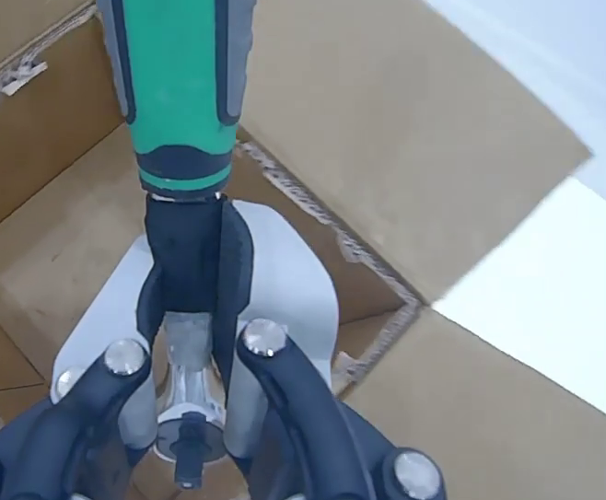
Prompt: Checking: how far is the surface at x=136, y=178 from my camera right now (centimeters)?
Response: 40.1 centimeters.

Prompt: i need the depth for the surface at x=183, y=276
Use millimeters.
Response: I'd say 107 millimeters.

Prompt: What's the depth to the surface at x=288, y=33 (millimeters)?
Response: Looks like 292 millimeters.

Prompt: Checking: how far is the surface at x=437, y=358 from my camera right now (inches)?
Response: Depth: 9.5 inches.

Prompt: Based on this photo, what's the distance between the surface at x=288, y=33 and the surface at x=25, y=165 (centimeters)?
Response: Estimated: 23.9 centimeters.

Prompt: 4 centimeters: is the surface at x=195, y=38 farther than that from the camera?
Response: yes

